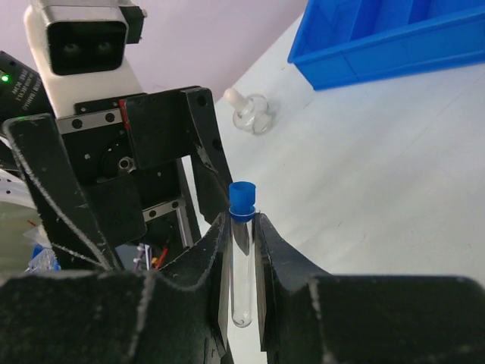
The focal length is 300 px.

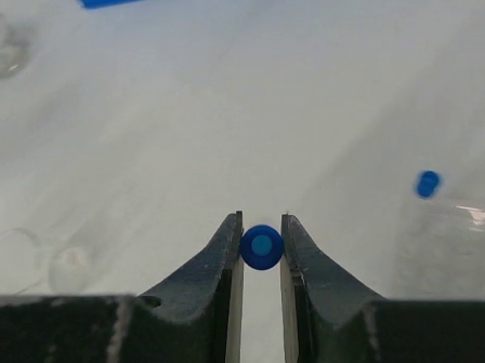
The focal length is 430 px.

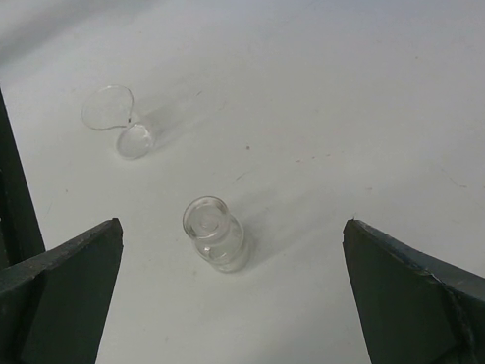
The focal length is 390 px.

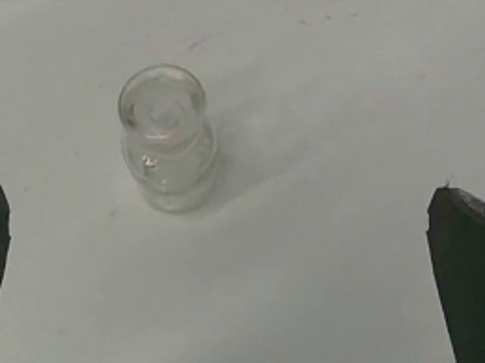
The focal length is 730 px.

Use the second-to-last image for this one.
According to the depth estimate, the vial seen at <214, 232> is 29.4 cm from the camera.
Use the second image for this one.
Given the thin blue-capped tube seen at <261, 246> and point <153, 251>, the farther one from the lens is point <153, 251>.
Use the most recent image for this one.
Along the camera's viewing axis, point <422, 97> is 40.9 cm out.
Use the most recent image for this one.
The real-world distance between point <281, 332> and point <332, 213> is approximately 6.7 cm.
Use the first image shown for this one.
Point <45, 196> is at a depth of 15.4 cm.
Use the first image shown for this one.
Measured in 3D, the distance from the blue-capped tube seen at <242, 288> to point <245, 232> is 3.9 cm.
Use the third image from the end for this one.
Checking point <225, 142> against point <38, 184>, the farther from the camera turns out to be point <38, 184>.
